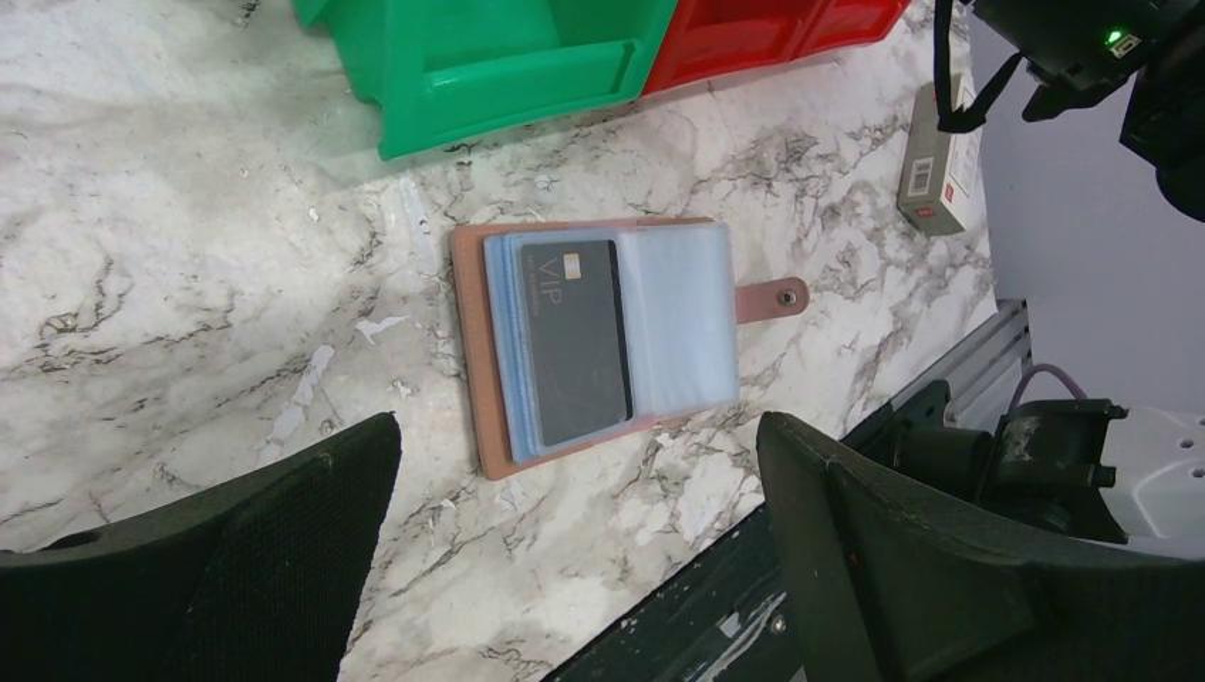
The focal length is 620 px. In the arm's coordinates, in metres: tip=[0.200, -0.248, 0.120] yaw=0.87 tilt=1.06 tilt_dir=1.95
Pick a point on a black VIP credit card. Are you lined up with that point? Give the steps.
Black VIP credit card: pixel (570, 273)
Where the gripper would land if lowered vertically: (400, 398)
Error right in the picture ≈ 0.071 m
Error up in the picture ≈ 0.052 m
Picture right, in the arm's axes = (cos(yaw), sin(yaw)) = (cos(0.87), sin(0.87)) = (0.645, 0.764)
Picture up, in the arm's axes = (-sin(yaw), cos(yaw)) = (-0.764, 0.645)
Move = error right × picture right + error up × picture up = 0.071 × (0.645, 0.764) + 0.052 × (-0.764, 0.645) = (0.006, 0.088) m
New position = tip + move = (0.200, -0.248) + (0.006, 0.088) = (0.206, -0.160) m
Length of the move = √(0.006² + 0.088²) = 0.088 m
Lined up (within 0.02 m)? 0.088 ≥ 0.02, so no
